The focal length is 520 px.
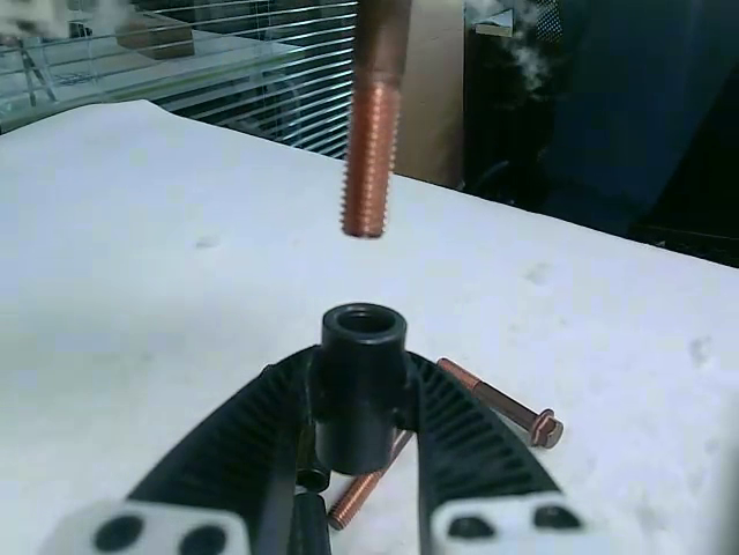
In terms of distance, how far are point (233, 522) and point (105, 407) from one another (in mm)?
212

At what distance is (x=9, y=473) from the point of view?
0.22m

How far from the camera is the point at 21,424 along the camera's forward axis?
0.793 ft

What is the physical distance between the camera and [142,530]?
0.237 feet

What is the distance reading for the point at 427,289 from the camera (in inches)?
13.43

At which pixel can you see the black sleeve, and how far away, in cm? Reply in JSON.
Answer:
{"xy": [361, 342], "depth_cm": 11.3}

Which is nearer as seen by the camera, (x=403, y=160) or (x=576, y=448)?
(x=576, y=448)

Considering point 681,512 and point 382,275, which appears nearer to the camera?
point 681,512

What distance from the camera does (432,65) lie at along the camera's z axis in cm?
116.3

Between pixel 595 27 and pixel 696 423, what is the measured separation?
0.991 ft

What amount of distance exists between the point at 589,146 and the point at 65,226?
16.61 inches

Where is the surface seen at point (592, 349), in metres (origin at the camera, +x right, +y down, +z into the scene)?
(0.121, 0.041, 0.299)

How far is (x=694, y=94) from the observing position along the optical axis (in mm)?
386

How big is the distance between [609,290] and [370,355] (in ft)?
0.92

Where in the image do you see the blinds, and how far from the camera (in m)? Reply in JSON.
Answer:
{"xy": [232, 52], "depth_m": 0.929}

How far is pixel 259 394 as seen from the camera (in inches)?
4.31

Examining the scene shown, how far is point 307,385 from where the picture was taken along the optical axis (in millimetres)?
120

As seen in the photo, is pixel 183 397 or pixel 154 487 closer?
pixel 154 487

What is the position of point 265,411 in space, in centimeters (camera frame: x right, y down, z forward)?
(-2.3, 2.6, 10.4)
